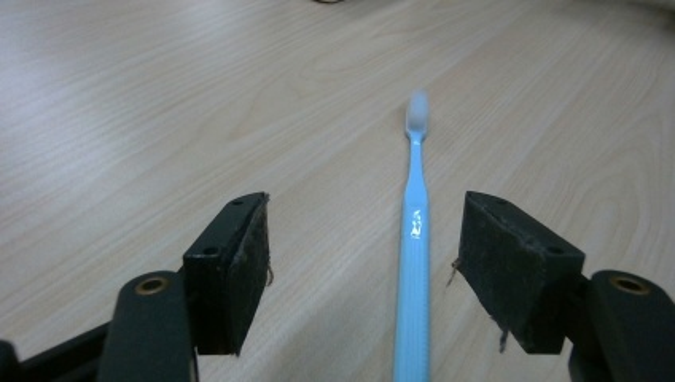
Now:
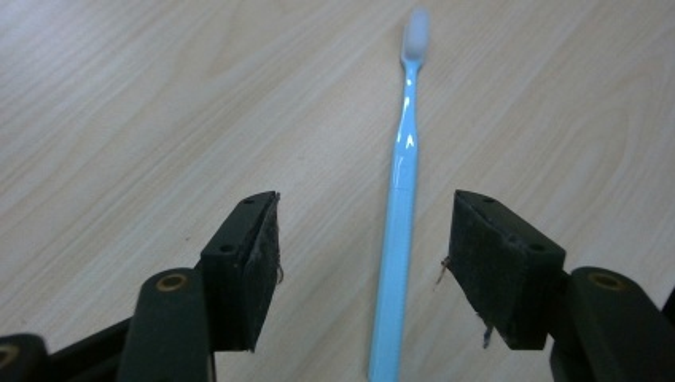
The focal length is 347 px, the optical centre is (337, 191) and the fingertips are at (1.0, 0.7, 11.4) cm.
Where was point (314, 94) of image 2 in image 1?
[325, 156]
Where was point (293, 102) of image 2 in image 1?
[305, 162]
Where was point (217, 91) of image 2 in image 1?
[233, 152]
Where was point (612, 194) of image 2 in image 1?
[640, 254]
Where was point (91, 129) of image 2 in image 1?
[103, 180]
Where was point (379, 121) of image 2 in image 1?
[388, 180]
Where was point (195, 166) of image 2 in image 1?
[200, 213]
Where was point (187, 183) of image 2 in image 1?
[189, 230]
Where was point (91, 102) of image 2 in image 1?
[110, 158]
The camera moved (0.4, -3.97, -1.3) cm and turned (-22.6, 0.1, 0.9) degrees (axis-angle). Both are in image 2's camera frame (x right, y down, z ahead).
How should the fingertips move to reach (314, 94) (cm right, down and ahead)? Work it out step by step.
In image 1: (325, 156)
Lens distortion: small
With the camera's turn undone = (325, 156) rotated by (22.6, -0.1, -0.9) degrees = (321, 4)
Parallax in y = 4 - 94 = -90 px
Pixels from centre = 4 - 191 = -187 px
Depth = (focal length * move down - pixels from centre * move ahead) / parallax = (347 * (-3.97) - (-187) * (-1.3)) / (-90) = (-1377.59 - 243.1) / (-90) = -1620.69 / (-90) = 18.0 cm
Right of the camera = (x - centre x) * depth / focal length = (314 - 337) * 18.0 / 347 = -1.2 cm
Down from the camera = (y - centre y) * depth / focal length = (94 - 191) * 18.0 / 347 = -5.0 cm
Offset = (right, down, depth) - fingertips = (-1.2, -5.0, 18.0) - (1.0, 0.7, 11.4) = (-2.2, -5.7, 6.6) cm
If I closed now, would that point be between the fingertips? no
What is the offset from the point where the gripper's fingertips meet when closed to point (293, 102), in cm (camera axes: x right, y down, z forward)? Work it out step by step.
In image 1: (305, 162)
Lens distortion: small
With the camera's turn undone = (305, 162) rotated by (22.6, -0.1, -0.9) degrees = (299, 12)
Parallax in y = 12 - 102 = -90 px
Pixels from centre = 12 - 191 = -179 px
Depth = (focal length * move down - pixels from centre * move ahead) / parallax = (347 * (-3.97) - (-179) * (-1.3)) / (-90) = (-1377.59 - 232.7) / (-90) = -1610.29 / (-90) = 17.9 cm
Right of the camera = (x - centre x) * depth / focal length = (293 - 337) * 17.9 / 347 = -2.3 cm
Down from the camera = (y - centre y) * depth / focal length = (102 - 191) * 17.9 / 347 = -4.6 cm
Offset = (right, down, depth) - fingertips = (-2.3, -4.6, 17.9) - (1.0, 0.7, 11.4) = (-3.3, -5.3, 6.5) cm
If I closed now, would that point be between the fingertips? no
